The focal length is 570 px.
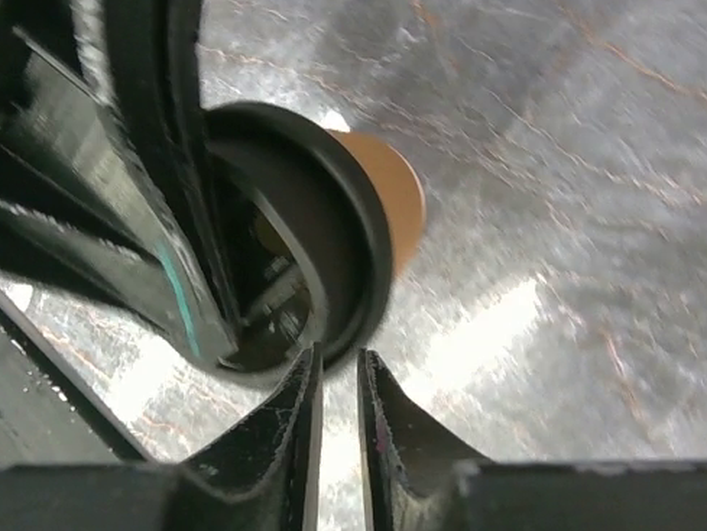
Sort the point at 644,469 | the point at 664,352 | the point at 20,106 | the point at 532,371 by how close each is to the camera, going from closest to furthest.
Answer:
the point at 644,469
the point at 20,106
the point at 664,352
the point at 532,371

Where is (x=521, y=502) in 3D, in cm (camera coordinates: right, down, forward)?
(1.0, 1.4, 3.2)

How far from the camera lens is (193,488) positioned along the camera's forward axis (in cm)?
3.9

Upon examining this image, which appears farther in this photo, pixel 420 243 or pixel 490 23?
pixel 420 243

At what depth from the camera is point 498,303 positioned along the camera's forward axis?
24.1 centimetres

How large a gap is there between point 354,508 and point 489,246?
163 millimetres

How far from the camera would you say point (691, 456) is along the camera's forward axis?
0.749 feet

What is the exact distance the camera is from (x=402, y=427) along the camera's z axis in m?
0.091

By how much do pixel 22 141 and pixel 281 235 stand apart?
6.0 centimetres

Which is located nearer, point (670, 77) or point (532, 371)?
point (670, 77)

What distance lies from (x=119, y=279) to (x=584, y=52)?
6.89 inches

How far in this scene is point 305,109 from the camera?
25.0cm

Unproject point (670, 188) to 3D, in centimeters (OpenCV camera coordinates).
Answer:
(11.5, -2.8, 20.6)

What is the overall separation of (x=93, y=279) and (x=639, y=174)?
188 mm

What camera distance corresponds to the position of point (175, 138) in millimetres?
121

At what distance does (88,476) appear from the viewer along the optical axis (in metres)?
0.034

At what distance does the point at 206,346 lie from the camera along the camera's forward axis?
6.14 inches

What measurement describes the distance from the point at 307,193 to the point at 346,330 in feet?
0.133

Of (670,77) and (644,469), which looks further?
(670,77)

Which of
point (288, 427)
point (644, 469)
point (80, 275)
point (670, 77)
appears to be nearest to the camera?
point (644, 469)

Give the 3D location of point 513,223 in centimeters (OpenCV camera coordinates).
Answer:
(6.5, -1.7, 23.0)

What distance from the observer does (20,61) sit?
0.347 ft
